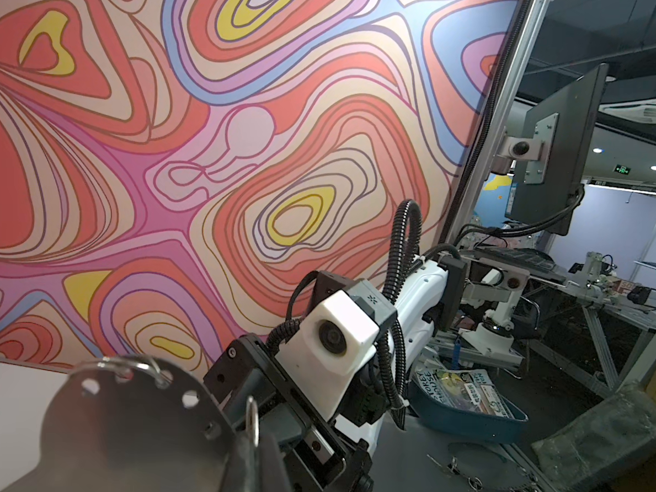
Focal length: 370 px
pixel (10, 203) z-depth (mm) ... 580
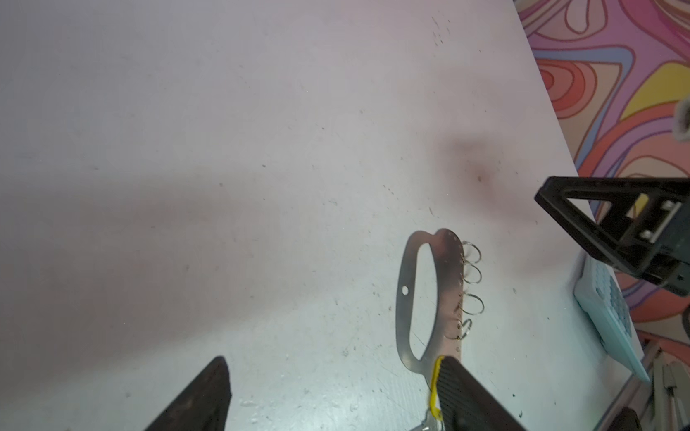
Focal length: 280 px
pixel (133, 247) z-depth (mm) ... 163
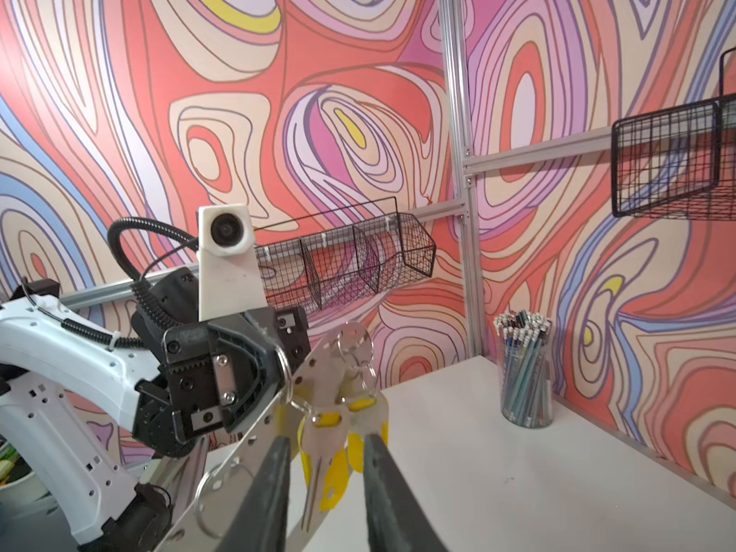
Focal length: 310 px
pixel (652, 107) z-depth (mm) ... 487
